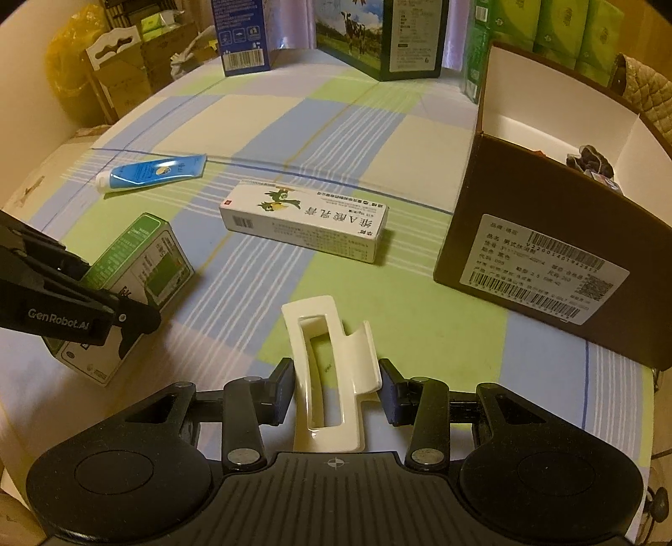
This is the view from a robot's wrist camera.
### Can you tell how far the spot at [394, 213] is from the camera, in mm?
257 mm.

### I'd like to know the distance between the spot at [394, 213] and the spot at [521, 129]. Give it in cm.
28.5 cm.

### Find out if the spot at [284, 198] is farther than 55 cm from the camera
No.

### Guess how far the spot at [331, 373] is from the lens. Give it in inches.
6.5 in.

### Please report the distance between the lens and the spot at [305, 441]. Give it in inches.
4.8 in.

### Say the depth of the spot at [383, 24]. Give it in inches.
13.3 in.

